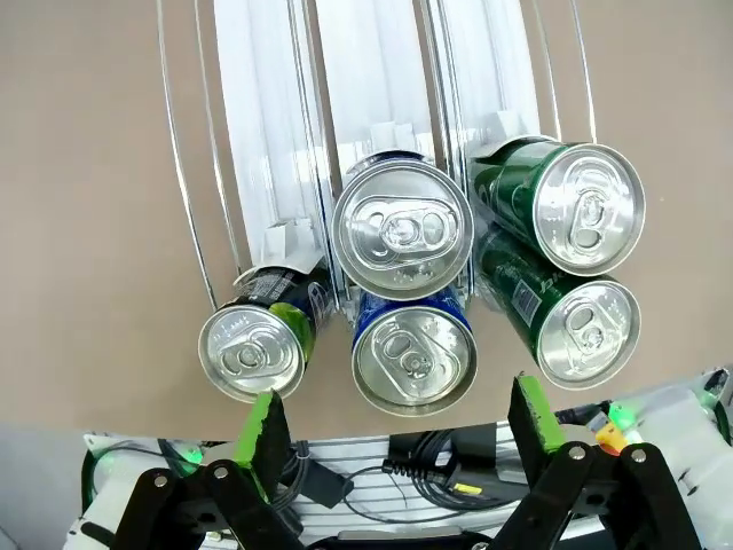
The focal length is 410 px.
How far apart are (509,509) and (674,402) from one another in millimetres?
306

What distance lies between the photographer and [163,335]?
12.82 inches

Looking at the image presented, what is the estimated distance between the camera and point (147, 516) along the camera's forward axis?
82 mm

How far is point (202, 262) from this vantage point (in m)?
0.300

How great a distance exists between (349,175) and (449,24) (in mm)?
128

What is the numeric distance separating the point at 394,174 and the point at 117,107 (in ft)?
0.860

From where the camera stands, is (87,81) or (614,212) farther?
(87,81)

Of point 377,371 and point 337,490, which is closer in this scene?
point 377,371

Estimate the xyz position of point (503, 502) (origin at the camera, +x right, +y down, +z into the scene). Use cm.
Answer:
(19.9, 32.0, 55.9)

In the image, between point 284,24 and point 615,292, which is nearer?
point 615,292

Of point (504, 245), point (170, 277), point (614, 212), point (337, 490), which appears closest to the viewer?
point (614, 212)

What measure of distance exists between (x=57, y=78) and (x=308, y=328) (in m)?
0.321

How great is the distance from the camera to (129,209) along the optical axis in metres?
0.289

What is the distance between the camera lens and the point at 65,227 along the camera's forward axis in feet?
0.963

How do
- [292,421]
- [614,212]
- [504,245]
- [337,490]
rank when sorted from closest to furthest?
[614,212], [504,245], [292,421], [337,490]

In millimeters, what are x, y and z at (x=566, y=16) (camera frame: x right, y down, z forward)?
(141, -203, 231)

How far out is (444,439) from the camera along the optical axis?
510 millimetres

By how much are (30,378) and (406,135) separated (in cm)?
47.5

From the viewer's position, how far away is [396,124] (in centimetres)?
26.1

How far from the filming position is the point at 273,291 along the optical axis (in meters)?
0.199

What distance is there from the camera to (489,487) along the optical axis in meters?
0.503

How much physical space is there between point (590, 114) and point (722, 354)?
0.964 ft

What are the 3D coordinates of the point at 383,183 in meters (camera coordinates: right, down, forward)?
(0.003, -0.040, 0.146)
